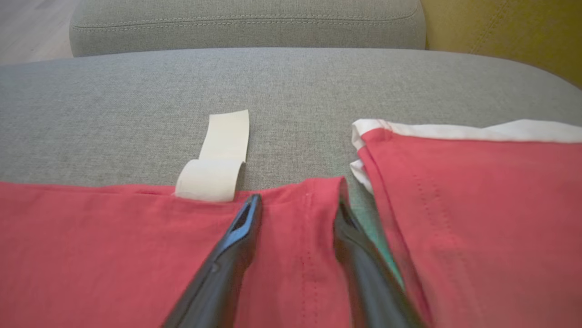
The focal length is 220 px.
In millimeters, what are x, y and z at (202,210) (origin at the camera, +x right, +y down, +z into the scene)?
(-40, 13, 100)

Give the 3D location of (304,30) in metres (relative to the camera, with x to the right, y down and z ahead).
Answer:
(0.017, -0.199, 0.291)

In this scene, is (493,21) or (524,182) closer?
(524,182)

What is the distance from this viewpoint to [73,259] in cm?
9.0

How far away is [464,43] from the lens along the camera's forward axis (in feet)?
0.963

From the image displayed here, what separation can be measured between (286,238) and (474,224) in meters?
0.070

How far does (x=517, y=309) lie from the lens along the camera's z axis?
66 mm

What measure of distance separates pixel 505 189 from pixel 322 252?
0.072 meters

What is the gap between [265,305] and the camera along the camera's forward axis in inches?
3.24

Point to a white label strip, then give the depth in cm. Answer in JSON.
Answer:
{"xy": [218, 160], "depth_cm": 11.3}

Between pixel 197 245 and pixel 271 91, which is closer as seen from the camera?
pixel 197 245

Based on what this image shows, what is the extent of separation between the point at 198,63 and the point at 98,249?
0.505 ft

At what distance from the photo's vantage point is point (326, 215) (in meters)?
0.095

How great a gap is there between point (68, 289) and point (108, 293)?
0.70 inches

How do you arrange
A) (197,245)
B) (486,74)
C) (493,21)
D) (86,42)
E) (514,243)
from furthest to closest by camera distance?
(86,42) > (493,21) > (486,74) > (197,245) > (514,243)

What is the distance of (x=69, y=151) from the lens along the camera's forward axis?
0.409ft

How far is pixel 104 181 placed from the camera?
0.114m

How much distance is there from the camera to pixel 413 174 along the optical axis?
9.1 centimetres
